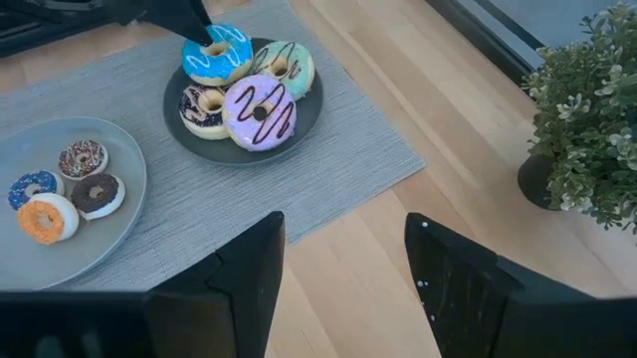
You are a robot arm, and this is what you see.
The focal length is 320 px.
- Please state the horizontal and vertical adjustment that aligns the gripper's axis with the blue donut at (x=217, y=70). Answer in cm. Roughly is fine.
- Left 13 cm; up 4 cm.
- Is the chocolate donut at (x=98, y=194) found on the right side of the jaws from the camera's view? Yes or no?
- No.
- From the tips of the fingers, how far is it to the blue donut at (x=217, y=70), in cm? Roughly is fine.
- Roughly 32 cm.
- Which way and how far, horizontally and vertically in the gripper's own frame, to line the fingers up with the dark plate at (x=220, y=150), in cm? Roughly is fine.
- Left 12 cm; down 5 cm.
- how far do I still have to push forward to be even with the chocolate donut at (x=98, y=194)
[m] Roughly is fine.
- Roughly 0.21 m.
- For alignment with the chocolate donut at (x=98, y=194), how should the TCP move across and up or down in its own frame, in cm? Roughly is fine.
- Left 24 cm; down 8 cm.
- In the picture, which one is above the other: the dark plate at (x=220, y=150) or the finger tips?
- The dark plate at (x=220, y=150).
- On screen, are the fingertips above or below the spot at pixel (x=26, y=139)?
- Below.
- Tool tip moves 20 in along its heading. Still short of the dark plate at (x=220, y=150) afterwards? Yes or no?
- No.
